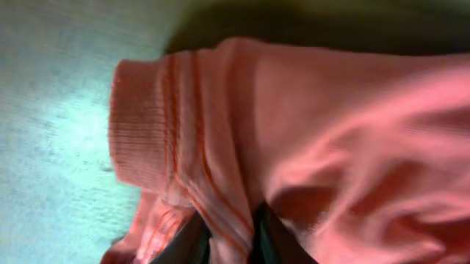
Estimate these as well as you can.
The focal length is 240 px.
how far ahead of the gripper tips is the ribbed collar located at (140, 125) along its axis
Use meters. 0.005 m
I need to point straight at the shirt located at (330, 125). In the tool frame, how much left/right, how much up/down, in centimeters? Right 3.5 cm, then up 3.7 cm
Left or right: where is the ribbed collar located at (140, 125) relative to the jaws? Left
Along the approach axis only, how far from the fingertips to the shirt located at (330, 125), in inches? 0.3 in
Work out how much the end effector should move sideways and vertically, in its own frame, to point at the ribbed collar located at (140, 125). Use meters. Left 0.032 m, then up 0.038 m
